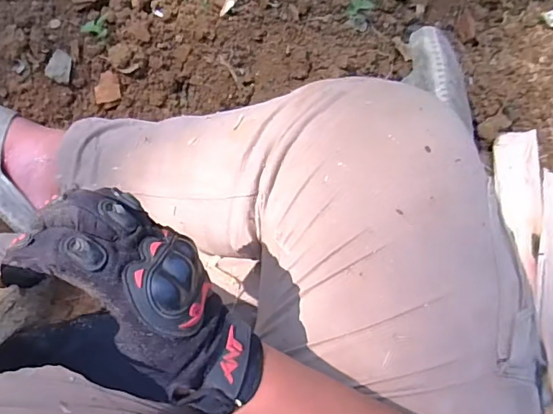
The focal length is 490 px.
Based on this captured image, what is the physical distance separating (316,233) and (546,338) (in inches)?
12.17

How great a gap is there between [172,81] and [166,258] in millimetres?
440

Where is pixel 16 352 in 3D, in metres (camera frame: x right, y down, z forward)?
(-0.156, 0.087, 0.281)

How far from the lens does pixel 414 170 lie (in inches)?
14.65

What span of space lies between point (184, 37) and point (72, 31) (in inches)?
6.30

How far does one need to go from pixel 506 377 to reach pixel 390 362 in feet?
0.302

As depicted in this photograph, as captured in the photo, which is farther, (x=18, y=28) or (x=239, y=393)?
(x=18, y=28)

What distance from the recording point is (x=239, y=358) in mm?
305

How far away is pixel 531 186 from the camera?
0.601m

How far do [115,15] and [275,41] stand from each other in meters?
0.220

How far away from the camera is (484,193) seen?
0.398 meters

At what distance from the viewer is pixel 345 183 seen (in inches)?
15.37

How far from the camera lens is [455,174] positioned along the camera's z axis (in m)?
0.381

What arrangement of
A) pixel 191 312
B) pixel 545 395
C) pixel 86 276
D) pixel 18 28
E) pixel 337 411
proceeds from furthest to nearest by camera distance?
1. pixel 18 28
2. pixel 545 395
3. pixel 337 411
4. pixel 191 312
5. pixel 86 276

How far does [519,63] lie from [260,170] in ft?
1.443

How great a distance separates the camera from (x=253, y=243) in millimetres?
479

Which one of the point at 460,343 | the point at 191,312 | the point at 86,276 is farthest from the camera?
the point at 460,343

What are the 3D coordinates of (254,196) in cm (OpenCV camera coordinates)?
(-2.0, -0.9, 45.2)

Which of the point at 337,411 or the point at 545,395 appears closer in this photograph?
the point at 337,411

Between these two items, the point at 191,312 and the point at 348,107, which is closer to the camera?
the point at 191,312

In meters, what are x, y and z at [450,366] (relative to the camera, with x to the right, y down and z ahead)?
(0.129, 0.120, 0.371)

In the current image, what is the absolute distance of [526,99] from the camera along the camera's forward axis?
668 mm

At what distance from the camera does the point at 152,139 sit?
0.531 metres
